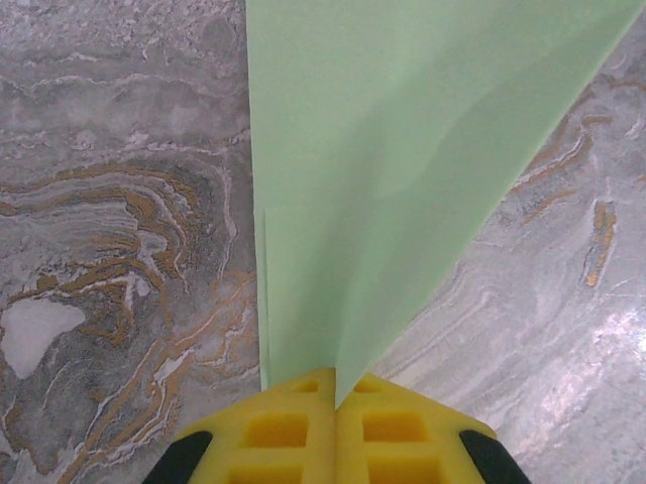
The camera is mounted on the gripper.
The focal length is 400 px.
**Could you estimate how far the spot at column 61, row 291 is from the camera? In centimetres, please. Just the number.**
10.3

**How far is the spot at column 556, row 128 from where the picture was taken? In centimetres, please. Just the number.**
11.1

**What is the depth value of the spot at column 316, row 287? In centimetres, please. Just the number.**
10.0

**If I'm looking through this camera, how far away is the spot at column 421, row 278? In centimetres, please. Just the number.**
10.1

